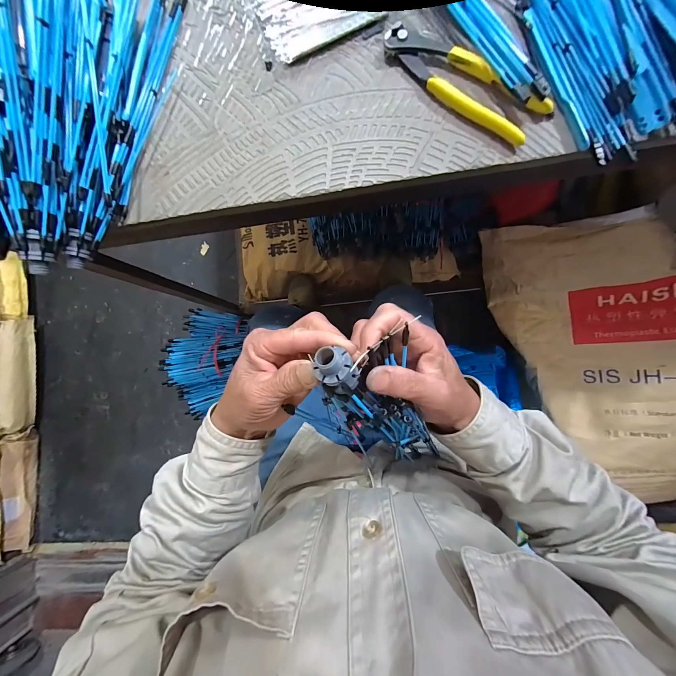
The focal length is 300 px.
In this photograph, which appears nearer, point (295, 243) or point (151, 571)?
point (151, 571)

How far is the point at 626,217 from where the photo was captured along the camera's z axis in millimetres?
572

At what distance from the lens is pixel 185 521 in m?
0.248

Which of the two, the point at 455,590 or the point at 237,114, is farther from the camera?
the point at 237,114

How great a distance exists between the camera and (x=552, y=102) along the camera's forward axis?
0.865 ft

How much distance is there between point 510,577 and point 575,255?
2.354 feet

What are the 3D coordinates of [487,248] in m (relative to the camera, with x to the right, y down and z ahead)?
(0.392, -0.233, 0.782)

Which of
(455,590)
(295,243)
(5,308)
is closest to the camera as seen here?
(455,590)

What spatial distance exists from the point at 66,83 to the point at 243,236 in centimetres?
66.4

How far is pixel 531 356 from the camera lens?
761 mm

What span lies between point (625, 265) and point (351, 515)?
2.481 feet

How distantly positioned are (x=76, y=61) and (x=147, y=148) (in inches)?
3.17

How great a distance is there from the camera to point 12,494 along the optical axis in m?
1.028

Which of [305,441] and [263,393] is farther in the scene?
[305,441]

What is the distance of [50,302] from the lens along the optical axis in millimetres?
1183

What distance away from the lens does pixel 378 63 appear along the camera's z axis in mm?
299

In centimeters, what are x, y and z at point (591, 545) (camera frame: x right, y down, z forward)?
(20.7, 17.0, 24.3)

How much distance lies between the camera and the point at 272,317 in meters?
0.994

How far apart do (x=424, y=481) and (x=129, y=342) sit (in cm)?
117.1

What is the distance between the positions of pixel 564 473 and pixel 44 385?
158.4 cm

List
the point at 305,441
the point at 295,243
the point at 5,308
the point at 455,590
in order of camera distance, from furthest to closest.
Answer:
the point at 5,308 → the point at 295,243 → the point at 305,441 → the point at 455,590

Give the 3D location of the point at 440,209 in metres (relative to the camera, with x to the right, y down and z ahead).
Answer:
(0.265, -0.333, 0.774)

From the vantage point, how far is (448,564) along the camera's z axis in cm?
18.5
